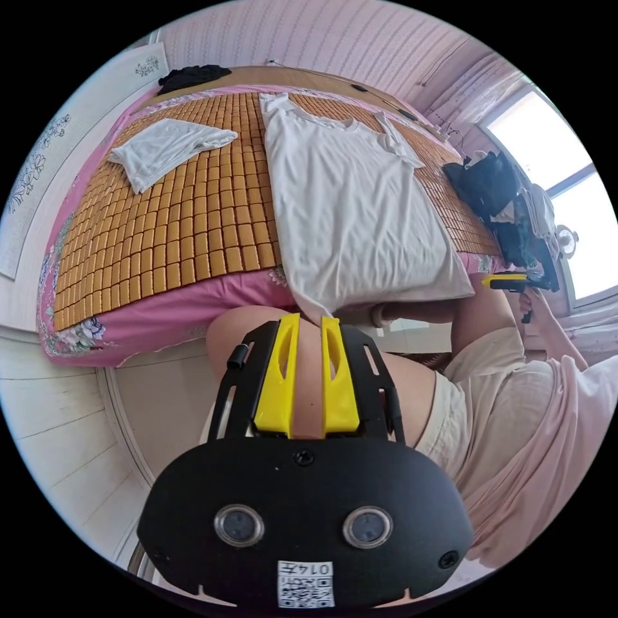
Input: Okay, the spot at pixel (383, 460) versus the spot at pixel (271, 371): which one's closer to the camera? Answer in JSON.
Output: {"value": "spot at pixel (383, 460)"}
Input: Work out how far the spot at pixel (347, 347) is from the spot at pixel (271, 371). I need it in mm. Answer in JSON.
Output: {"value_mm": 41}
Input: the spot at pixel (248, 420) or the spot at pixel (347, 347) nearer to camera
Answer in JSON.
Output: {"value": "spot at pixel (248, 420)"}
